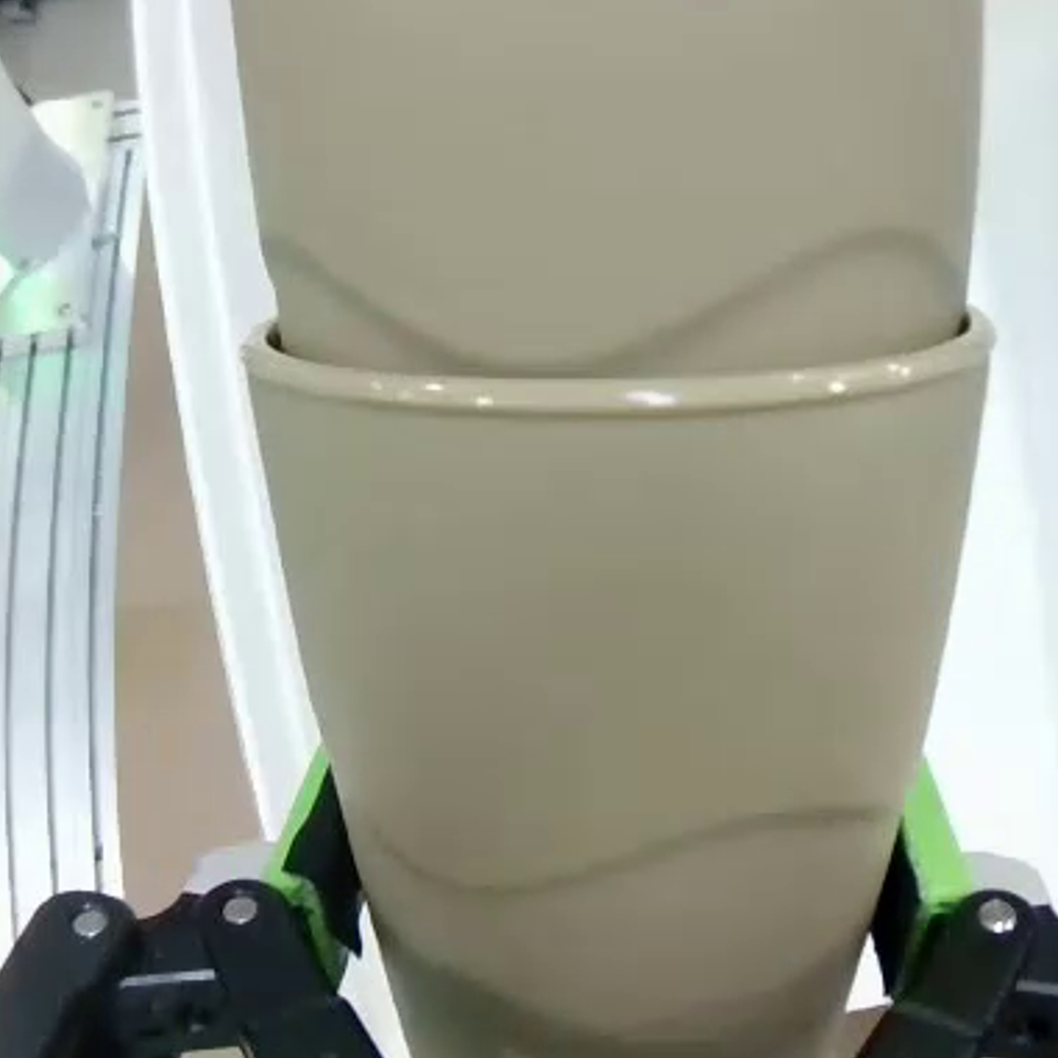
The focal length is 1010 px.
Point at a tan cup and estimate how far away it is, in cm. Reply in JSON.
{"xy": [619, 622], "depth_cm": 7.2}
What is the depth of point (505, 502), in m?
0.069
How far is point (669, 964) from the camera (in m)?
0.088
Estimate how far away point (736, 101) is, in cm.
6.1
